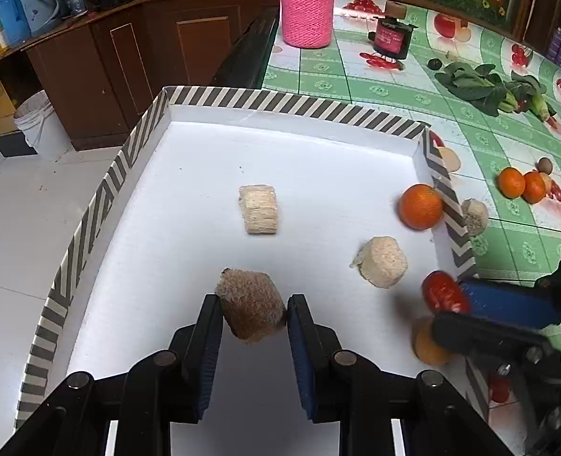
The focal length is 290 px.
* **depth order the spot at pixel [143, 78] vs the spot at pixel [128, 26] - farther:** The spot at pixel [143, 78].
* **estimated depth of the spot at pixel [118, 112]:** 1163 mm.
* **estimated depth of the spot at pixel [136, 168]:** 183 mm.
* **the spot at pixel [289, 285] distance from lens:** 163 mm.
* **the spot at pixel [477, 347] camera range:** 86 mm.
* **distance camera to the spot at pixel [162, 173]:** 198 mm.
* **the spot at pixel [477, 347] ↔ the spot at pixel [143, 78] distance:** 1485 mm.
